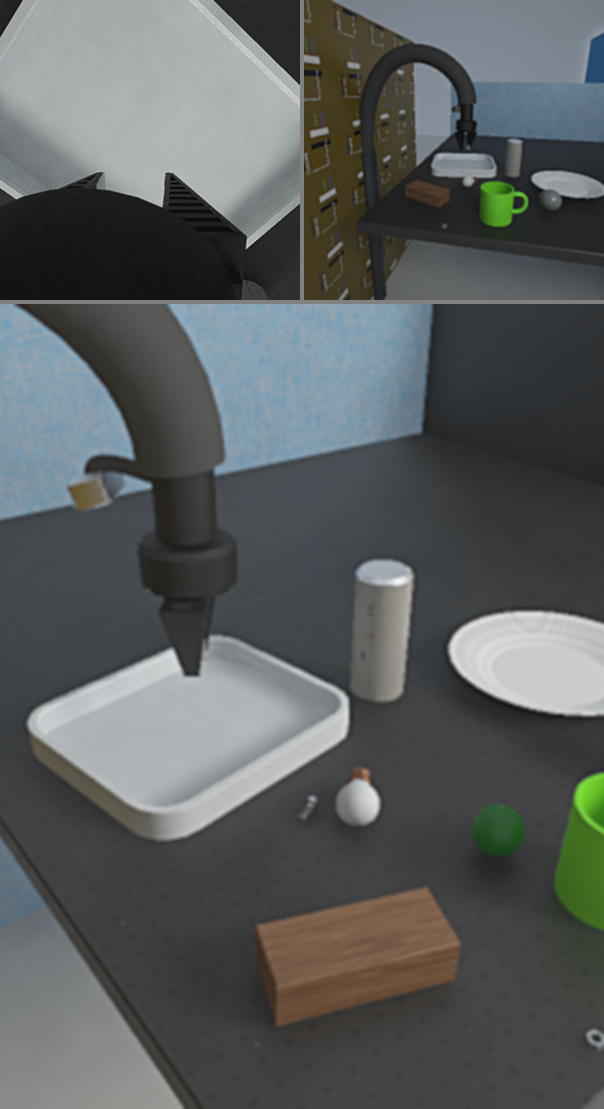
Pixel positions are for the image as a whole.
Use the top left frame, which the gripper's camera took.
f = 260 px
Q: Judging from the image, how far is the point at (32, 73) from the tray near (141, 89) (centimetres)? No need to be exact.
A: roughly 9 cm
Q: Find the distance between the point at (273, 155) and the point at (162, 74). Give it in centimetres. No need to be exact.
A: roughly 12 cm
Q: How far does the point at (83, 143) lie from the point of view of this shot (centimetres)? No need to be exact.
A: roughly 23 cm
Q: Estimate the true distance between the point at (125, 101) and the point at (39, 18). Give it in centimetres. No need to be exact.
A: roughly 8 cm
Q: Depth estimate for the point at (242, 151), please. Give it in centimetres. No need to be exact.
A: roughly 22 cm
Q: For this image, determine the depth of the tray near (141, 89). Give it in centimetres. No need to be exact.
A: roughly 21 cm
